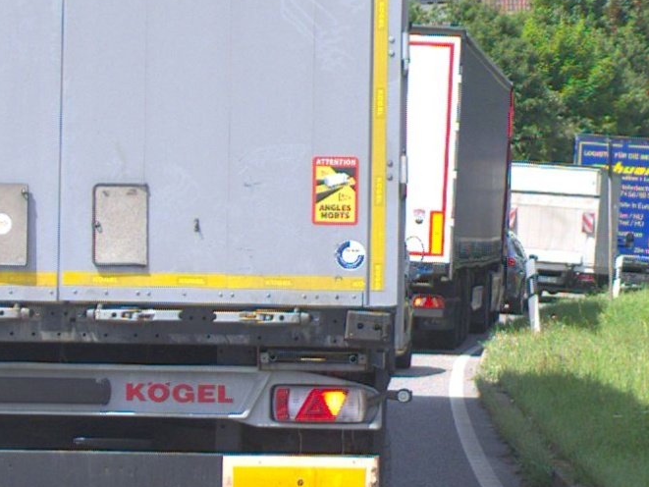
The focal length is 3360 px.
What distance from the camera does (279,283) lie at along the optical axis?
12.4 m

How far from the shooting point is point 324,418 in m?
12.5

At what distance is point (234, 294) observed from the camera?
12314 mm

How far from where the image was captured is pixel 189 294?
12.3 metres

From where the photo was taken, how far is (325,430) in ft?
41.0

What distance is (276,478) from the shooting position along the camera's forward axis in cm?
1468

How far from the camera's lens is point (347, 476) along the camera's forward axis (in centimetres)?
1247

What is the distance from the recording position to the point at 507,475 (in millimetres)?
19753
